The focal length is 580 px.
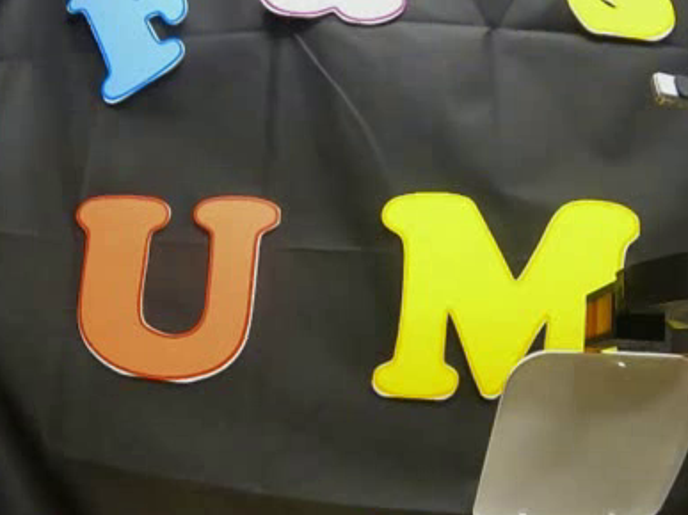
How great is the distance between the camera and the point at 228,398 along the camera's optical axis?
2.406 feet

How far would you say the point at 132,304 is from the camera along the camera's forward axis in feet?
2.462

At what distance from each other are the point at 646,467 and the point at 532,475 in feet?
0.347

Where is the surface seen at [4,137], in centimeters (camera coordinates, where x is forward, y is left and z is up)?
(75.1, 51.3, 22.7)

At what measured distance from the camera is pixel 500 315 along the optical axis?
711 mm

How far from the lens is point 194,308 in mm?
748

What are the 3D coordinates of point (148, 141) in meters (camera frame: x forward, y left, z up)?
(0.786, 0.280, 0.200)

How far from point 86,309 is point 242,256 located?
0.250m

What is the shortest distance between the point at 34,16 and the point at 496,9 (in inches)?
29.68

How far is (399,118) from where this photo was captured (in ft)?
2.483

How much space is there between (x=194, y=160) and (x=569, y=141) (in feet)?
1.711

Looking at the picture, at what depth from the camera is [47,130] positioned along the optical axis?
77.8 centimetres

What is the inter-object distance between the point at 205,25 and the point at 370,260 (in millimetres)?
477

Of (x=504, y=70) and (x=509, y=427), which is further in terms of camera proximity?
(x=504, y=70)

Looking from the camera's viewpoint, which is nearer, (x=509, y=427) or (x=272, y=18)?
(x=509, y=427)

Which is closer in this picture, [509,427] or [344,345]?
[509,427]

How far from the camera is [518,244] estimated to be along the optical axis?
2.365ft

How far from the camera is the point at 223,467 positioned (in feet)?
2.380

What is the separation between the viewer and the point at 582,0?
72.7 centimetres

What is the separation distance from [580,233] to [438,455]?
0.378 meters

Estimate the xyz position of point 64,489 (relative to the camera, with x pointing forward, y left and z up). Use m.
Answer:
(0.740, 0.425, -0.412)
